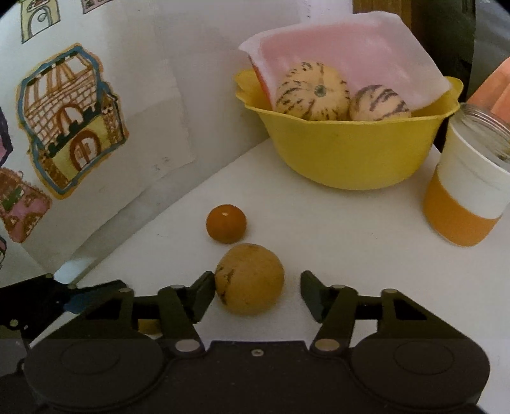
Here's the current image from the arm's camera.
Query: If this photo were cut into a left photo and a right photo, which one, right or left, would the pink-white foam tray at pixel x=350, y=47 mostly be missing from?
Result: Left
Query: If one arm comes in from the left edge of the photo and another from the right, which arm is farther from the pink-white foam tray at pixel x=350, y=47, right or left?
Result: Left
